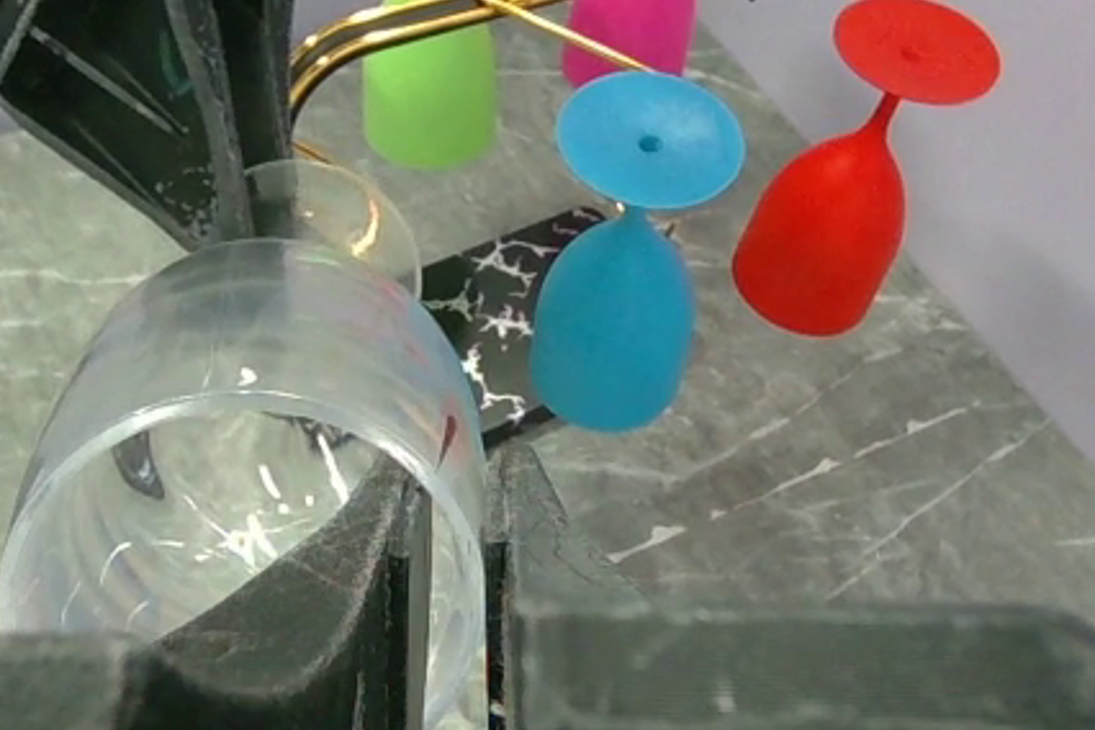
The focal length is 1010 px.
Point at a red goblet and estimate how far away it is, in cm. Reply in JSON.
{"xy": [818, 242], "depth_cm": 51.8}
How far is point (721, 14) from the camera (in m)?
0.883
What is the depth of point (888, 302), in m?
0.731
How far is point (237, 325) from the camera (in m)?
0.161
